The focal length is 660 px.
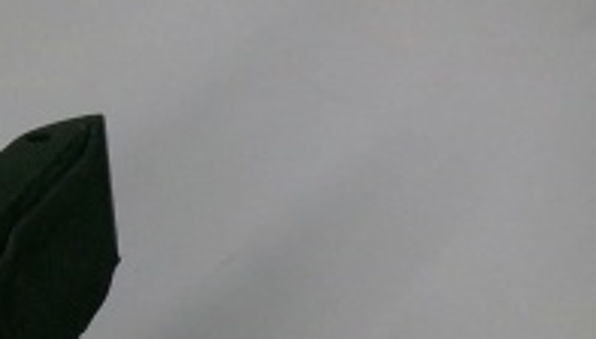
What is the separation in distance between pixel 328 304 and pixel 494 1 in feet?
0.550

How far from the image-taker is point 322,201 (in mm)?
235

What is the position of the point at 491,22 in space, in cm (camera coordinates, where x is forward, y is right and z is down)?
(29.3, 8.8, -6.7)

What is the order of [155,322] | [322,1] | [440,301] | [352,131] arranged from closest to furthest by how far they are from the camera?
[155,322], [440,301], [352,131], [322,1]

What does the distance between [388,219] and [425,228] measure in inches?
0.55

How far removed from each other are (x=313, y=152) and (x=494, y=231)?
0.243ft

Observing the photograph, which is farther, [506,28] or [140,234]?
[506,28]

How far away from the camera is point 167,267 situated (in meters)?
0.214

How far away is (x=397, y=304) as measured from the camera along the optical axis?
223 mm

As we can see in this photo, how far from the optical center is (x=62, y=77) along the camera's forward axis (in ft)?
0.780

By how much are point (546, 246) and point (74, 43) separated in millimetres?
192

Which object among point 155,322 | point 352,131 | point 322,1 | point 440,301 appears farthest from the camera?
point 322,1

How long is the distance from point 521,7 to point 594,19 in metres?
0.038

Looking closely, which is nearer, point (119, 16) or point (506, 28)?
point (119, 16)

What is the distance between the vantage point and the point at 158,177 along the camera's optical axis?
0.228 m

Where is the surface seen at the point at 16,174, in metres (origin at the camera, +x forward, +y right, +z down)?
(0.082, -0.035, 0.001)

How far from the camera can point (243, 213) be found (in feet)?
0.746

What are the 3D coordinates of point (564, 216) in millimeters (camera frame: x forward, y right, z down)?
(253, 104, 18)

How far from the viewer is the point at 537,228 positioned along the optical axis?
0.248 meters

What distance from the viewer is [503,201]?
250mm

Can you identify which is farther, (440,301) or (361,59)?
(361,59)

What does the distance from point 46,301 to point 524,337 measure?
7.36 inches

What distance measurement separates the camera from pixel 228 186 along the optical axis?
23.1 cm
